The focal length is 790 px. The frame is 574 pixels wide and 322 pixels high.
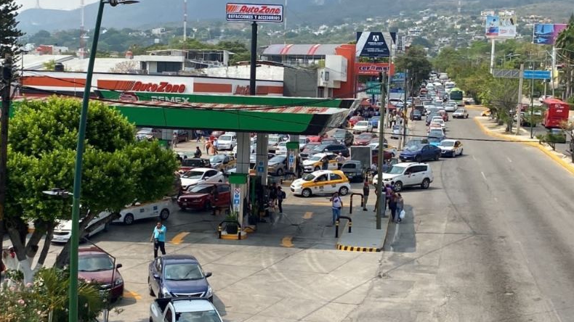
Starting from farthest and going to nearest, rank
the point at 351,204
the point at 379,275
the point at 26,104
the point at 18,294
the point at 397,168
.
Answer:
the point at 397,168 > the point at 351,204 > the point at 379,275 > the point at 26,104 > the point at 18,294

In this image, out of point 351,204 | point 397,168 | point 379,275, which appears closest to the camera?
point 379,275

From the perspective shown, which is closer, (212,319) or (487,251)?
(212,319)

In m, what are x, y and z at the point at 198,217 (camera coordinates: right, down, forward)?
(-4.30, 2.75, 38.39)

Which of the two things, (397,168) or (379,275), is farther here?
(397,168)

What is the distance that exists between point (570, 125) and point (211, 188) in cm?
4208

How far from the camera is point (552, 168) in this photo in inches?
2256

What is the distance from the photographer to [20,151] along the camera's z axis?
19.4m

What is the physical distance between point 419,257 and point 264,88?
3601cm

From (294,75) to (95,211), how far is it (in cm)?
5017

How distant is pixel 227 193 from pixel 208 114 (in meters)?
8.94

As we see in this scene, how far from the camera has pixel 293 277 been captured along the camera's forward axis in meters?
27.2

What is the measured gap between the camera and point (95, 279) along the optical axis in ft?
75.4

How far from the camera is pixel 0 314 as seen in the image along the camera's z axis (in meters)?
15.8

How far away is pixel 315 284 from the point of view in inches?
1033

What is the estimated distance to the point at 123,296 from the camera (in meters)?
24.1

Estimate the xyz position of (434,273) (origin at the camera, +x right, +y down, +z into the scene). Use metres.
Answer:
(5.18, 3.98, 27.77)

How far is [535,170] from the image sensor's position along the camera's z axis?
184ft

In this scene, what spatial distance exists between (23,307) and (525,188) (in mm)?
37182

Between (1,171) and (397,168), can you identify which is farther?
(397,168)

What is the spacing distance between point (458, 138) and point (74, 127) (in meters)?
61.3

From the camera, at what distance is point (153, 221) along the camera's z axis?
36886 millimetres

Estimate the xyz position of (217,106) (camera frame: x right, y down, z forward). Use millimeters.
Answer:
(-2995, -2368, 33980)
